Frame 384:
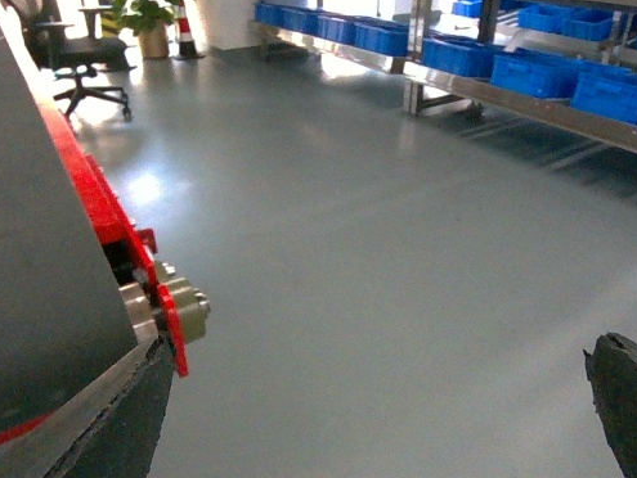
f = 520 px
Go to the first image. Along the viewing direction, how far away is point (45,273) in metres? 0.506 m
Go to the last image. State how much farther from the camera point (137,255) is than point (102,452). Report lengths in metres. 0.478 m
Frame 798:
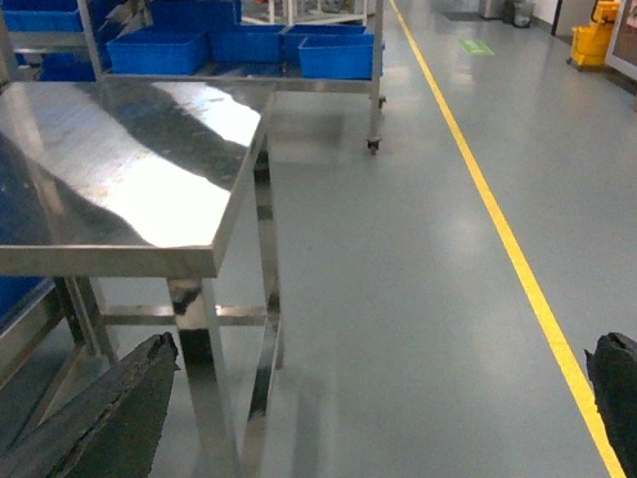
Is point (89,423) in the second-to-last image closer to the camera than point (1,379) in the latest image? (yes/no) yes
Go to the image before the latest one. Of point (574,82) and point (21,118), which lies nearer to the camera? point (21,118)
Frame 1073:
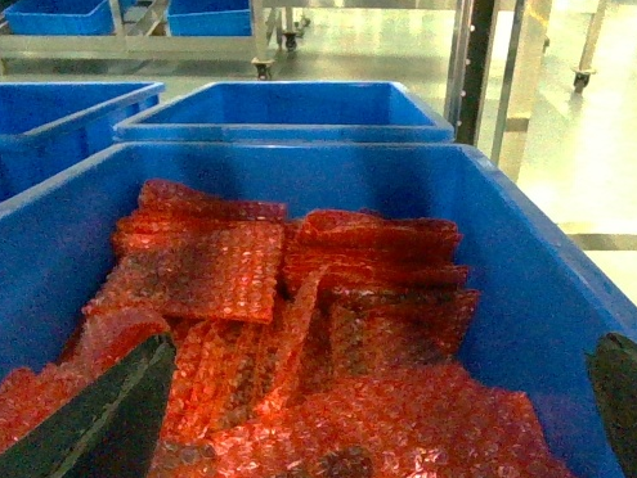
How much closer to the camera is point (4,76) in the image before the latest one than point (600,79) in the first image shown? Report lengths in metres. 1.181 m
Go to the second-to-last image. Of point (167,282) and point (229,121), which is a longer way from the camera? point (229,121)
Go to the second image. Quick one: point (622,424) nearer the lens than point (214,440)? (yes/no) yes
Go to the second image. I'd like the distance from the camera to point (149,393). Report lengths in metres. 0.088 m
